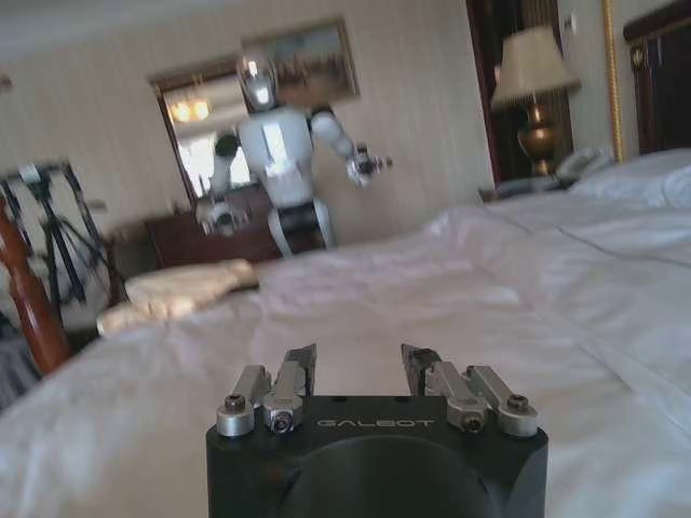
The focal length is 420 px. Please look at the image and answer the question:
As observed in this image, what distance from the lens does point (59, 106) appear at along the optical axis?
3.272m

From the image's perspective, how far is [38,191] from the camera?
6.185 feet

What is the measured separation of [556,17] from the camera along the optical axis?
2192mm

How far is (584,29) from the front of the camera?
201.6cm

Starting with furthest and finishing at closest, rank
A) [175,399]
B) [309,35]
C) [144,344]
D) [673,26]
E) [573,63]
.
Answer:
[309,35] > [573,63] > [673,26] > [144,344] > [175,399]

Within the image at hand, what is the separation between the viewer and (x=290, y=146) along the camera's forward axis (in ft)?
5.500

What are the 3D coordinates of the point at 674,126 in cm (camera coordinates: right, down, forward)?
(126.8, -51.6, 159.4)

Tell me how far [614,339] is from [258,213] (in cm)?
279.0

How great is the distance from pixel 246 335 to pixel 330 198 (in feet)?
8.797

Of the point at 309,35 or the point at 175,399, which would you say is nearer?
the point at 175,399

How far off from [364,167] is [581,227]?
0.851m

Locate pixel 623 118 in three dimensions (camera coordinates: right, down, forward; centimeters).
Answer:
(128.5, -65.6, 190.4)

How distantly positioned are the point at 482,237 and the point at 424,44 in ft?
8.927

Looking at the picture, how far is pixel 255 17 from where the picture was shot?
3.197 metres

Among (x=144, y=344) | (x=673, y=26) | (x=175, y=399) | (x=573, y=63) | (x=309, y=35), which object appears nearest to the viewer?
(x=175, y=399)

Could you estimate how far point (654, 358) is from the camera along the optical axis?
45.9 centimetres

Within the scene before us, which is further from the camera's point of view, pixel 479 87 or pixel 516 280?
pixel 479 87

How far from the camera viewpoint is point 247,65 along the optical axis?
158.0 centimetres

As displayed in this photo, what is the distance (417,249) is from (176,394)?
2.989 ft

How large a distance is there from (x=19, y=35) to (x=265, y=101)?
281.6 cm

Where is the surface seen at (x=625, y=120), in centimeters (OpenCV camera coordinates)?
(128.7, -64.2, 189.2)

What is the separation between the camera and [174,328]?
1100mm

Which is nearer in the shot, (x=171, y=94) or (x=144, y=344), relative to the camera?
(x=144, y=344)
